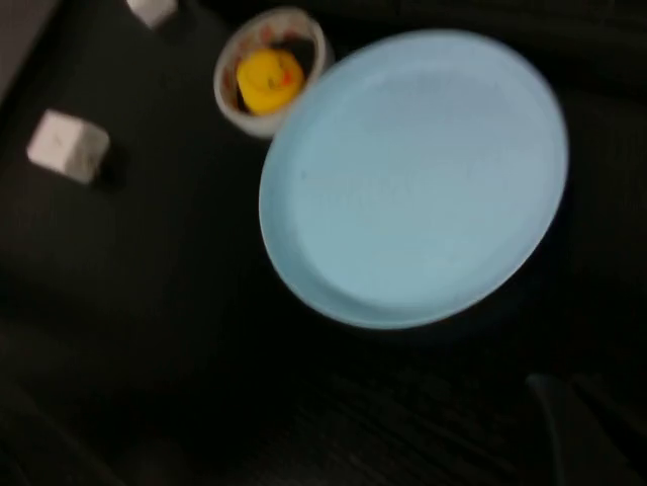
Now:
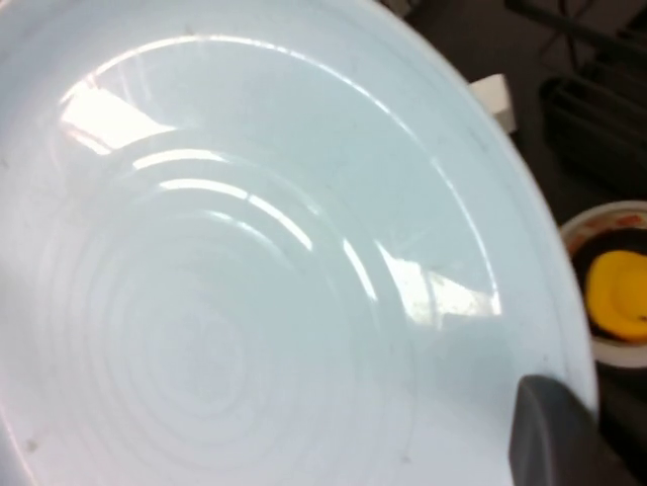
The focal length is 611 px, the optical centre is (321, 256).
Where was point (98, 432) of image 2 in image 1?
out of view
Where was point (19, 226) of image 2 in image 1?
out of view
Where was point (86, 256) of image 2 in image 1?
out of view
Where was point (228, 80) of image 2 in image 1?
out of view
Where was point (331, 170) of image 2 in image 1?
out of view
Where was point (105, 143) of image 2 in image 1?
out of view
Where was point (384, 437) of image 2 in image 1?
out of view
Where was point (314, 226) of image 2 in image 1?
out of view
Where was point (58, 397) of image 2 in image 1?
out of view
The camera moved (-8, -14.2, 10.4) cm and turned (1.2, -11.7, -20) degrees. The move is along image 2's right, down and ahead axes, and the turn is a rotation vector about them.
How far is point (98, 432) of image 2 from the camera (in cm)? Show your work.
Same point in image 1: out of view, so can't triangulate
Depth by eye ≈ 17.5 cm
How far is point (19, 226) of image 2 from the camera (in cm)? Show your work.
Same point in image 1: out of view, so can't triangulate
Depth by eye ≈ 17.5 cm
